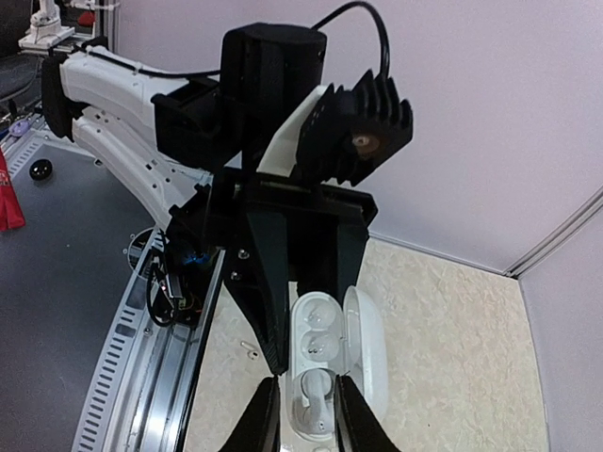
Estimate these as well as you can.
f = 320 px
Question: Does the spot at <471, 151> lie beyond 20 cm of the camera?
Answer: yes

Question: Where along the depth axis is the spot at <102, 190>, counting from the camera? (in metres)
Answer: 0.499

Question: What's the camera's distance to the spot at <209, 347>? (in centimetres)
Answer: 41.0

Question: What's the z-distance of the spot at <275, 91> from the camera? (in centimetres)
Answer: 19.6

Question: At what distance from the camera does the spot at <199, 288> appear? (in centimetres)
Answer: 44.7

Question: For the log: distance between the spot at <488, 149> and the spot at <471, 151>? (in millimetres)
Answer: 34

